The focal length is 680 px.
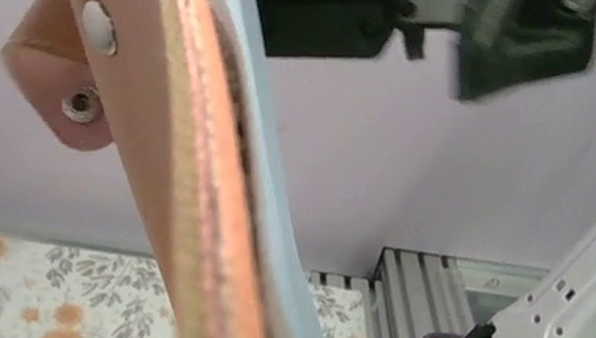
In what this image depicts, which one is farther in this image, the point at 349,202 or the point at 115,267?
the point at 349,202

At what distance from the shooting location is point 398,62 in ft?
2.426

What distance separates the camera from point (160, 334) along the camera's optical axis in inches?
26.67

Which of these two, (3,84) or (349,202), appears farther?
(349,202)

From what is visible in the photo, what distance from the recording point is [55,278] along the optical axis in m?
0.717

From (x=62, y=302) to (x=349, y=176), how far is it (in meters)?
0.352

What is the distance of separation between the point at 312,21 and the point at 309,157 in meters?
0.564

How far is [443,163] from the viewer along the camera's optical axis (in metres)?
0.804

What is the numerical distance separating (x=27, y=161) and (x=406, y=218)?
461 millimetres

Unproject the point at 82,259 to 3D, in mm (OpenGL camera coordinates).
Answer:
(-244, -102, -751)

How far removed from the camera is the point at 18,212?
83.0cm

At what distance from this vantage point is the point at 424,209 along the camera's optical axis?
2.739 ft

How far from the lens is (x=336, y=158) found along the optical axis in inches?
31.30

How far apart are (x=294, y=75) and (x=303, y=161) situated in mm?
108

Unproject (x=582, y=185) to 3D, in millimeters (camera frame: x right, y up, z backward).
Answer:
(330, -20, -824)

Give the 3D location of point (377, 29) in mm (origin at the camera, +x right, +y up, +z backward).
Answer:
(25, 45, -226)

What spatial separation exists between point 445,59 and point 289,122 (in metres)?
0.179

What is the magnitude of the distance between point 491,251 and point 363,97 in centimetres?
27.3

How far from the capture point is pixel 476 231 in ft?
2.802

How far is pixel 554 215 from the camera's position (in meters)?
0.846
